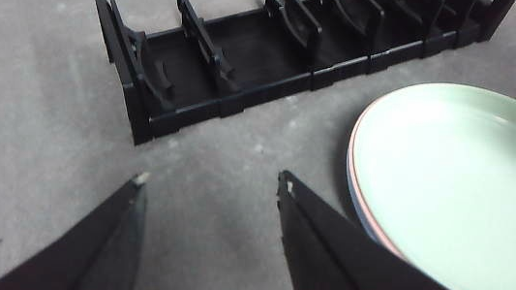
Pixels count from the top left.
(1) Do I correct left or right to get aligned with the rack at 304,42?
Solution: For the rack at 304,42, it's right.
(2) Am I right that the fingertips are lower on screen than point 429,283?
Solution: No.
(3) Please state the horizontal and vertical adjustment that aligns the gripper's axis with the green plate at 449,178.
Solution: It's 19.7 cm to the right and 13.5 cm down.
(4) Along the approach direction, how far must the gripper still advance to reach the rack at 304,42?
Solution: Something like 30.4 cm.
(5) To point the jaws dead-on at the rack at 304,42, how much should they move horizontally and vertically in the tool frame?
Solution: The alignment correction needed for the rack at 304,42 in the end effector's frame is 8.7 cm to the right and 4.2 cm down.
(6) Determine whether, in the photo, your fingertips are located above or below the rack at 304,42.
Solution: The fingertips appear below the rack at 304,42 in the photo.
